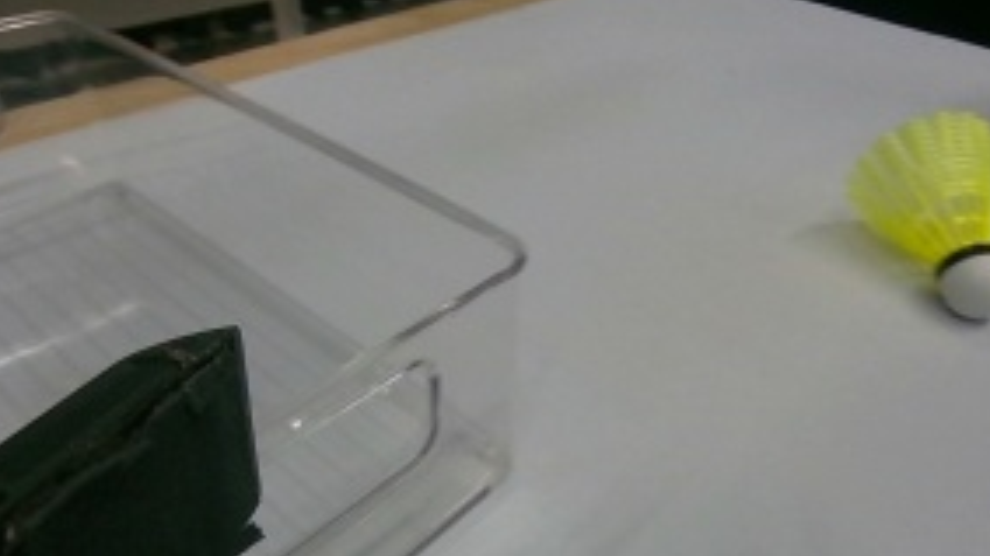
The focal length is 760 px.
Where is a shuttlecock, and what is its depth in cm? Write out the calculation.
Pixel: (946, 201)
Edges: (917, 117), (939, 297)
Apparent size = √((939 − 917)² + (297 − 117)²) = 181 px
Actual size ≈ 7.7 cm
Depth = focal length × actual size / apparent size = 760 × 7.7 / 181 = 32.3 cm
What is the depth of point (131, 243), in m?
0.312
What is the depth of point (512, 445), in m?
0.237
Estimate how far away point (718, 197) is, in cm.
37.1
